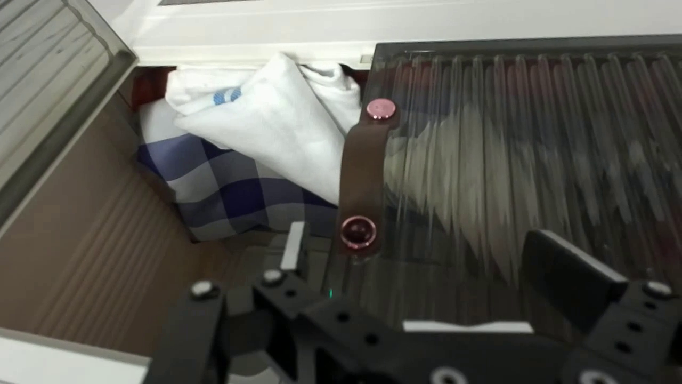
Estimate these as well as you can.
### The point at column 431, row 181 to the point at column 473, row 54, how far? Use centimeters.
9.7 centimeters

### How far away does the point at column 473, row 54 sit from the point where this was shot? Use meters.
0.232 meters

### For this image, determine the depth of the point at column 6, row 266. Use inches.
10.0 inches

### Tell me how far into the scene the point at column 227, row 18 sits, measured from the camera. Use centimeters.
30.3 centimeters

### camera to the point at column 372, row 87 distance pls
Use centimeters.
22.8 centimeters

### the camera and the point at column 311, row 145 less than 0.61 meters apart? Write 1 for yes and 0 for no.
1

